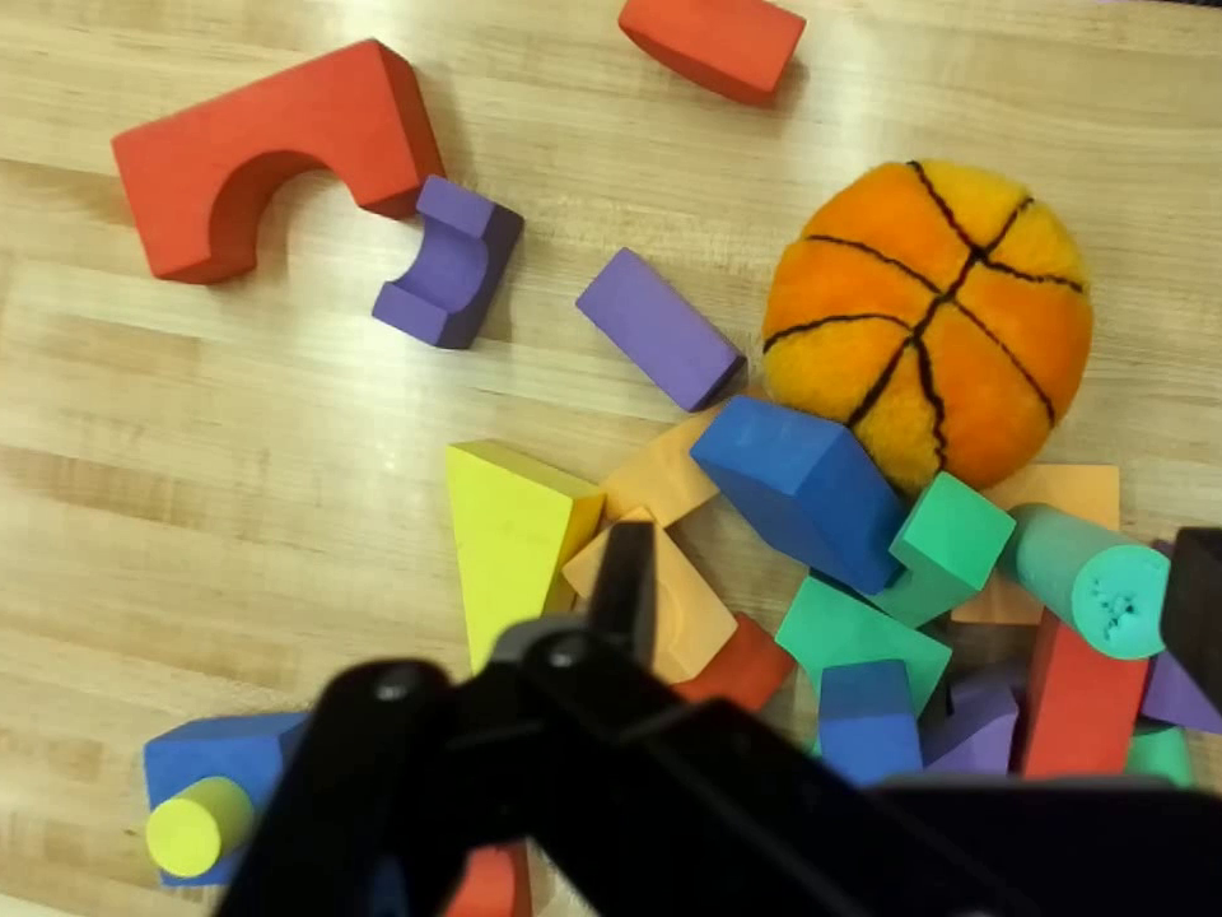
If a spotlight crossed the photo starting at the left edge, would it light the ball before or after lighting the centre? after
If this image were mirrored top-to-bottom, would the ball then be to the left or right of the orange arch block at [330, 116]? right
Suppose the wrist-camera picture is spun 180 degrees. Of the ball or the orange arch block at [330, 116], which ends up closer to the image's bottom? the orange arch block
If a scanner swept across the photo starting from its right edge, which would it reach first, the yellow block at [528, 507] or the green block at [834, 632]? the green block
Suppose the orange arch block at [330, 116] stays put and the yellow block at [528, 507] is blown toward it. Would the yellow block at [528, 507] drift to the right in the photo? no
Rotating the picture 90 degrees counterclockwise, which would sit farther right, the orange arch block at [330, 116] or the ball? the ball
